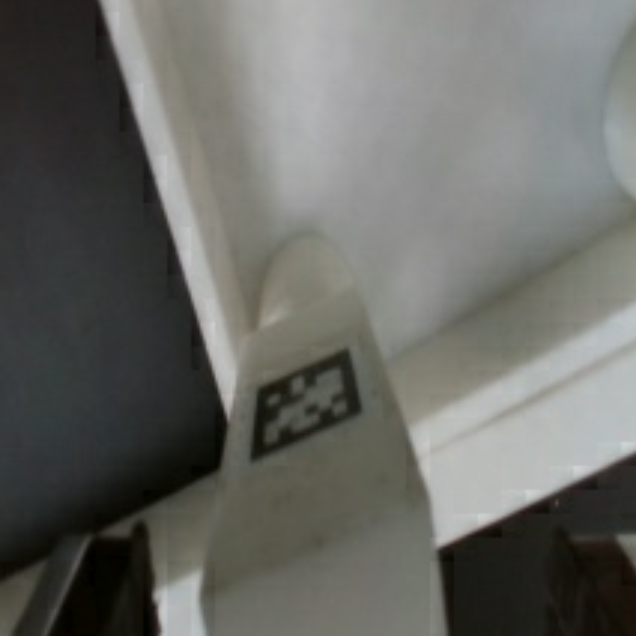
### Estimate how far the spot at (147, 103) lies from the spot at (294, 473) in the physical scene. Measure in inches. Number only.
2.8

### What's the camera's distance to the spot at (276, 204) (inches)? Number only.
5.9

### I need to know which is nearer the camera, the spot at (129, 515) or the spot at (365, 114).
spot at (365, 114)

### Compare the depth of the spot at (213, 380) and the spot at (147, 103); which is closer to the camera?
spot at (147, 103)

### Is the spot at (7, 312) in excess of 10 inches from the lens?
No

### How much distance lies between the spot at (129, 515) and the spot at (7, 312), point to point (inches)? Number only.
2.3

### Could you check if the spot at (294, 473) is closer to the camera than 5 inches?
Yes

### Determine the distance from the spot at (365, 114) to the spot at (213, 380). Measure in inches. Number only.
2.9

